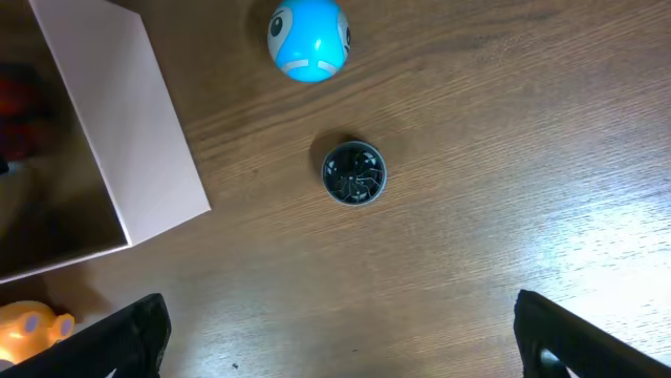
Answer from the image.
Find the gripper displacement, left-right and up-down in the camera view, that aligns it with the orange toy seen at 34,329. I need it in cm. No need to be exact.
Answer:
Left 32 cm, then down 21 cm.
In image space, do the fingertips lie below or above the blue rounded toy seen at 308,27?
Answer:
Below.
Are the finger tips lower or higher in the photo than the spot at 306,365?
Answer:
Higher.
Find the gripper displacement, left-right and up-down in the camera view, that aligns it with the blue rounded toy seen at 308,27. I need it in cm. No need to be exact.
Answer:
Left 2 cm, then up 7 cm.
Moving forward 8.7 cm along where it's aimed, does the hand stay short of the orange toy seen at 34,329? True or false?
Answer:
True.
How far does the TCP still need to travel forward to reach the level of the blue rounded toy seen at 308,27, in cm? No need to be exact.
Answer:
17 cm.
